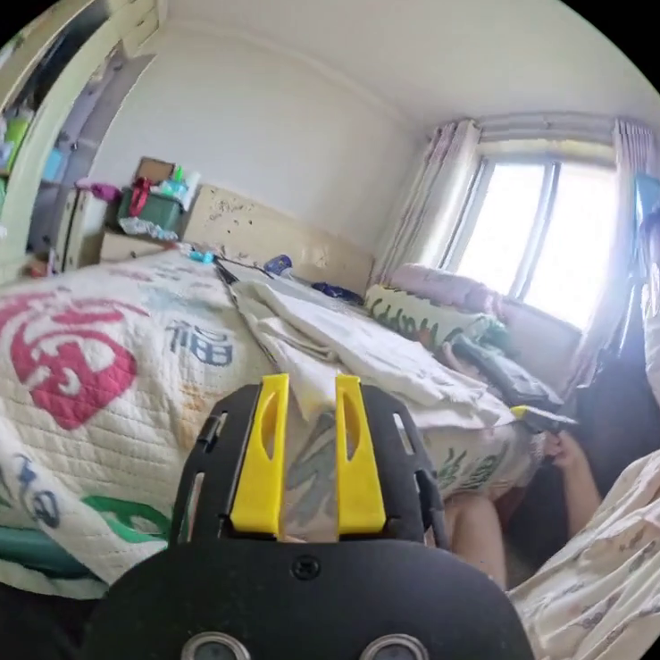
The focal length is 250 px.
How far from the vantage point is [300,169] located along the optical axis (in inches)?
136.28

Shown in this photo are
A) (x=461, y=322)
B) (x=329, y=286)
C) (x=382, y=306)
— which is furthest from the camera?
(x=329, y=286)

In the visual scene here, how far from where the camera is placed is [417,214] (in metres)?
3.54

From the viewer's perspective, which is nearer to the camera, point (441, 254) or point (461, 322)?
point (461, 322)

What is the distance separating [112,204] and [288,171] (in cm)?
244.6

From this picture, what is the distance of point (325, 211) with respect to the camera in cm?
382.3

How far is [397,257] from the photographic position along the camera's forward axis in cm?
376.1

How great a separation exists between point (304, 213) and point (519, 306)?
3.16m

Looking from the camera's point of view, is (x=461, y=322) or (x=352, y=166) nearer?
(x=461, y=322)

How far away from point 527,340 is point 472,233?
1931 mm

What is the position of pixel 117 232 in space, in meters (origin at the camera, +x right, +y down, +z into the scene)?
(-2.196, -1.146, 1.996)

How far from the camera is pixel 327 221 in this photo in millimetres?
3890

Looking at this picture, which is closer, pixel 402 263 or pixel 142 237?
pixel 142 237

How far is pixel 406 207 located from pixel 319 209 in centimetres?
137.3

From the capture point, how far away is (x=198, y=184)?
9.652ft

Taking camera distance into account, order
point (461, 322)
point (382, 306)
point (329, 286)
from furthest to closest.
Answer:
point (329, 286) > point (382, 306) > point (461, 322)

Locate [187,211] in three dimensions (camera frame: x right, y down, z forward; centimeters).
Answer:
(-187.0, -168.0, 290.4)

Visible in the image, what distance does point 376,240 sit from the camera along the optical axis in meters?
4.34

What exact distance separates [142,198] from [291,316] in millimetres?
3022

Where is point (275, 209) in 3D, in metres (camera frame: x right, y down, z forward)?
(-0.773, -1.814, 3.511)

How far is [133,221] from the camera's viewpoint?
2132 mm

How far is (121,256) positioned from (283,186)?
7.969ft

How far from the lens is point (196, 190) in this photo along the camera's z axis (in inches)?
115.34
